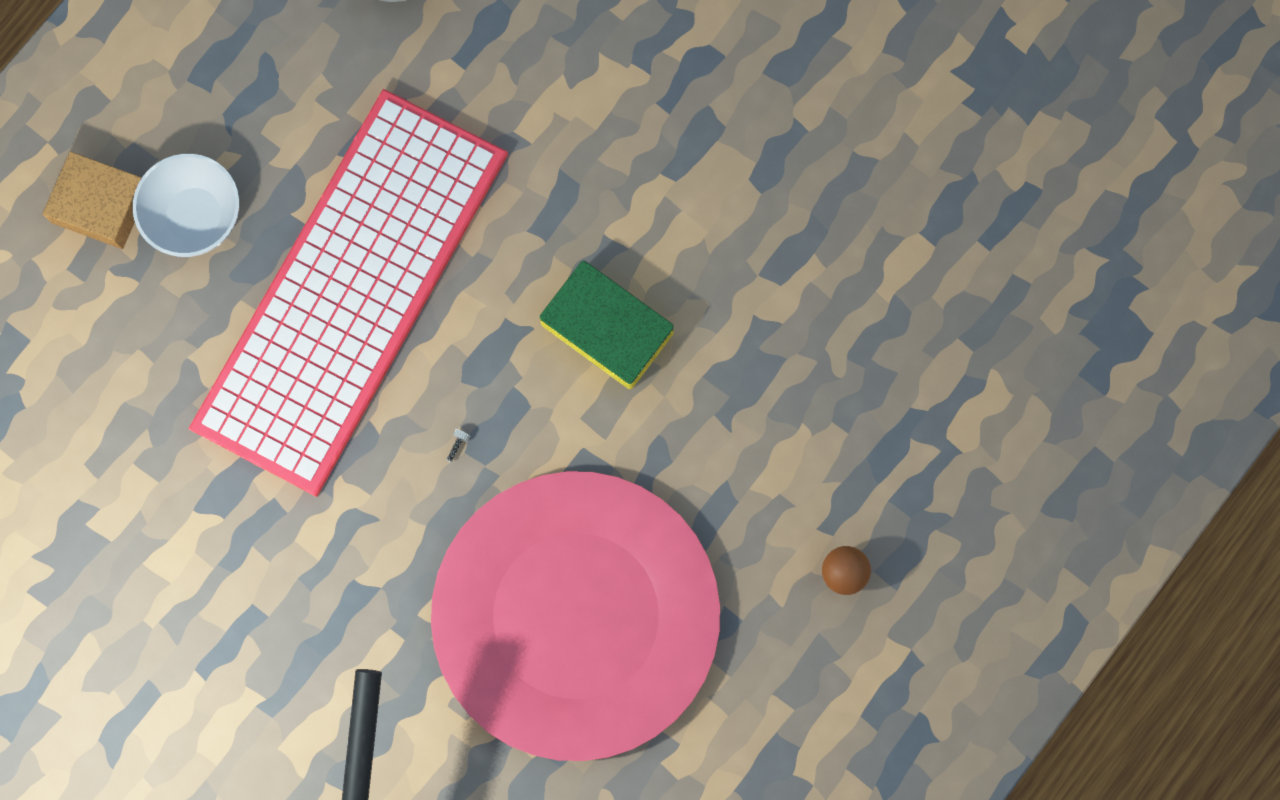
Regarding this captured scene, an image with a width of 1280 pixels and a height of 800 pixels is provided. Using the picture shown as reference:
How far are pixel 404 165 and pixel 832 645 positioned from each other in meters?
0.58

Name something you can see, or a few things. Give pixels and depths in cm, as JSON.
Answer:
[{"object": "plate", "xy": [575, 616], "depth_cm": 185.9}, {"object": "box", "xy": [93, 200], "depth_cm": 190.2}]

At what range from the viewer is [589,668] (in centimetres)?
185.0

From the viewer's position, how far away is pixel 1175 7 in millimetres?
1962

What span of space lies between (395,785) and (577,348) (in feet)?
1.36

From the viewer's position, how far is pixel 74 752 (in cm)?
184.4

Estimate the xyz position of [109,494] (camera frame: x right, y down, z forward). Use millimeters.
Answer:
(-474, 84, 1886)

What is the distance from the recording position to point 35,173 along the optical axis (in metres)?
1.94

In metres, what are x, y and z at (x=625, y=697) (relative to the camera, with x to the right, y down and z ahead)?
(-0.013, 0.259, 1.842)

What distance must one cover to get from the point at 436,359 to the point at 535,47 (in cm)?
30.8

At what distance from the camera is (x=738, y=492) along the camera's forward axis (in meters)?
1.88

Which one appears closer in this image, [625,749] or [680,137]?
[625,749]

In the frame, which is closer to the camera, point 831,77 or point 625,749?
point 625,749

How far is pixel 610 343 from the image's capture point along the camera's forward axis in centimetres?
187.6

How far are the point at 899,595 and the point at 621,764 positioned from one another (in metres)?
0.29

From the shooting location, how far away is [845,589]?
72.12 inches

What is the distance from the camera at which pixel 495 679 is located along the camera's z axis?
6.049 ft
